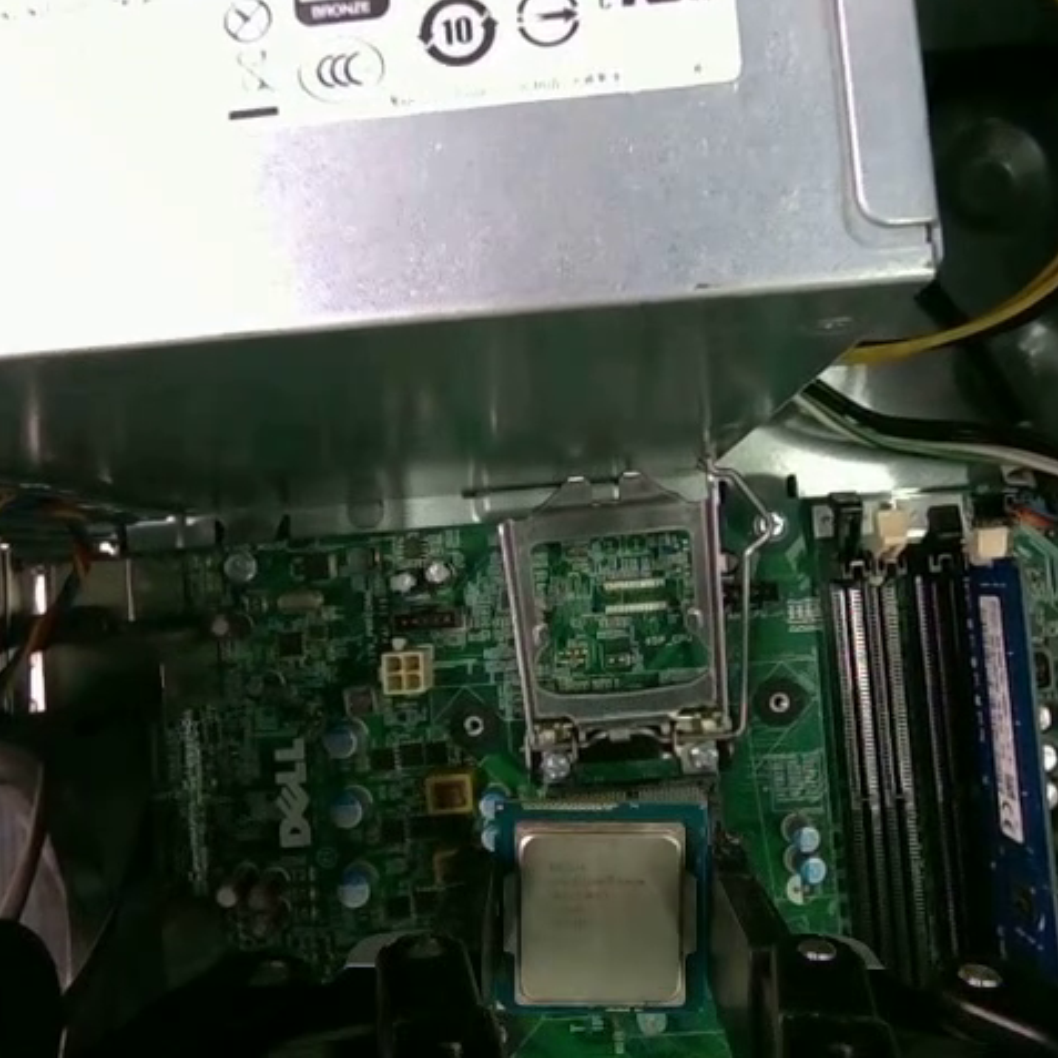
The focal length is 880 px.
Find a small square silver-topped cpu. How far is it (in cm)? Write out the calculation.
Location: (604, 937)
Opposite edges: (603, 823), (603, 1005)
Apparent size = 1005 - 823 = 182 px
True size: about 3.3 cm
Distance from the camera = focal length * true size / apparent size = 880 * 3.3 / 182 = 16.0 cm
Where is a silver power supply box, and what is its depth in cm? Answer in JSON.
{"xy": [402, 247], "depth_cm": 7.8}
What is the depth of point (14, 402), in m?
0.096
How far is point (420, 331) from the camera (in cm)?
8.2
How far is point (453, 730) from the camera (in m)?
0.216
